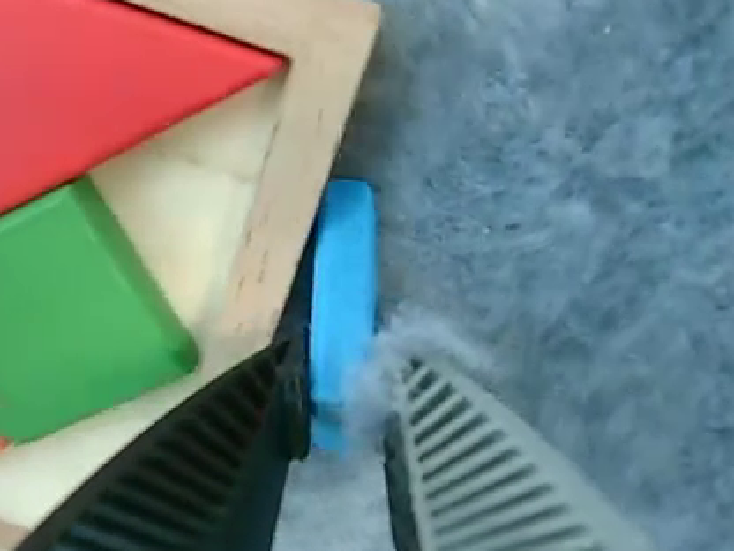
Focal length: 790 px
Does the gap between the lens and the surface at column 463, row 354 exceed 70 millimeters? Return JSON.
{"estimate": true}
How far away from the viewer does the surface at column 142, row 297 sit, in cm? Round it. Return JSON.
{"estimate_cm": 12}
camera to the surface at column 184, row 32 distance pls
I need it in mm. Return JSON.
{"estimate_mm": 106}
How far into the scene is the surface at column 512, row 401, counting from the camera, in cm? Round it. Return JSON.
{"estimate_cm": 14}
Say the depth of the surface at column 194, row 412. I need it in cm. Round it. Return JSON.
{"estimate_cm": 11}
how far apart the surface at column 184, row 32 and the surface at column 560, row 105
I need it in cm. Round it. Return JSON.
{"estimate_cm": 5}
